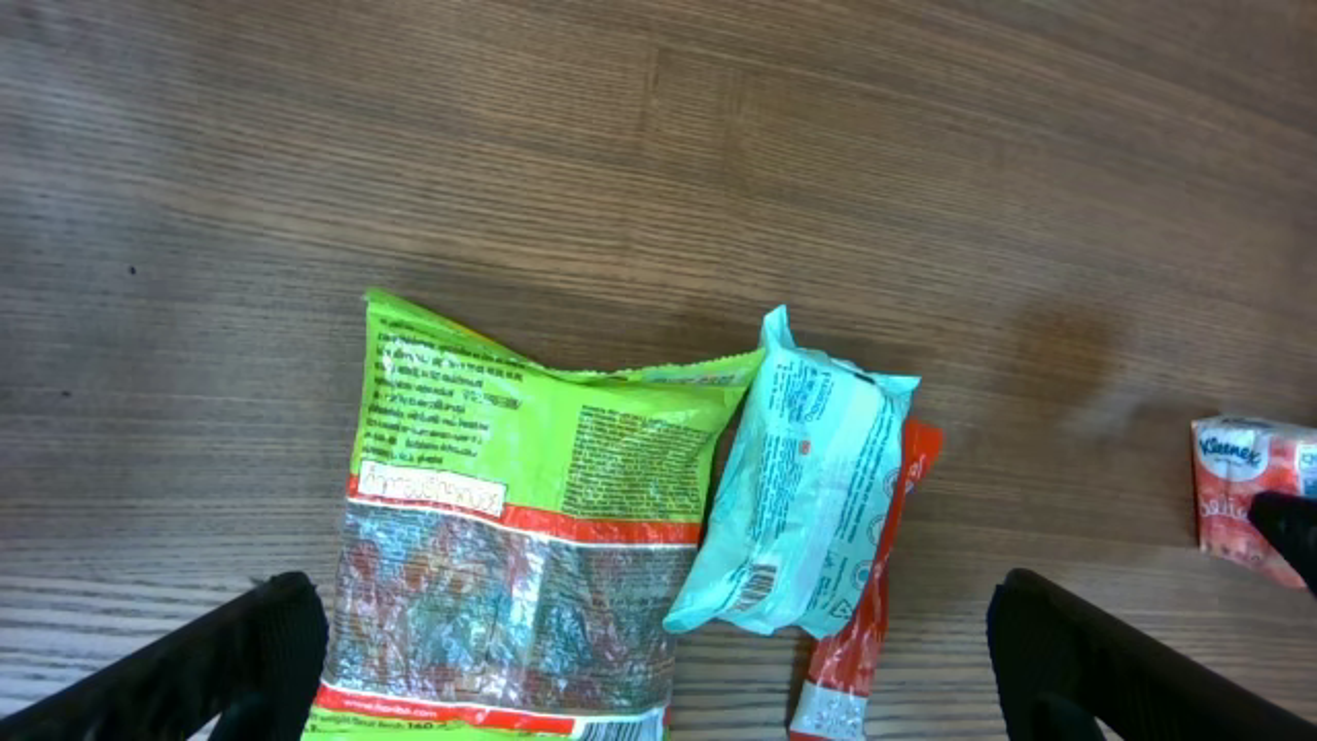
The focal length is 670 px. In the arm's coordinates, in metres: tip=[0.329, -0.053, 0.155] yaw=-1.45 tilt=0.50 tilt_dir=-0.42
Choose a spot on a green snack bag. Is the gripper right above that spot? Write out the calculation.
Green snack bag: at (527, 482)
Where the gripper would land: (550, 456)
Error right in the picture ~ -0.007 m
Error up in the picture ~ -0.009 m
Picture right, in the arm's axes = (cos(yaw), sin(yaw)) = (cos(-1.45), sin(-1.45)) = (0.121, -0.993)
Picture up, in the arm's axes = (-sin(yaw), cos(yaw)) = (0.993, 0.121)
Move = error right * picture right + error up * picture up = -0.007 * (0.121, -0.993) + (-0.009) * (0.993, 0.121) = (-0.010, 0.006) m
Target = tip + move = (0.329, -0.053) + (-0.010, 0.006) = (0.319, -0.047) m
Length of the move = sqrt((-0.010)**2 + 0.006**2) = 0.012 m
Lined up (within 0.02 m)? 0.012 < 0.02, so yes
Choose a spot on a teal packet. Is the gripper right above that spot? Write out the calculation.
Teal packet: at (778, 573)
Where the gripper would land: (550, 456)
Error right in the picture ~ 0.083 m
Error up in the picture ~ -0.046 m
Picture right, in the arm's axes = (cos(yaw), sin(yaw)) = (cos(-1.45), sin(-1.45)) = (0.121, -0.993)
Picture up, in the arm's axes = (-sin(yaw), cos(yaw)) = (0.993, 0.121)
Move = error right * picture right + error up * picture up = 0.083 * (0.121, -0.993) + (-0.046) * (0.993, 0.121) = (-0.036, -0.088) m
Target = tip + move = (0.329, -0.053) + (-0.036, -0.088) = (0.293, -0.141) m
Length of the move = sqrt((-0.036)**2 + (-0.088)**2) = 0.095 m
Lined up (within 0.02 m)? 0.095 >= 0.02, so no
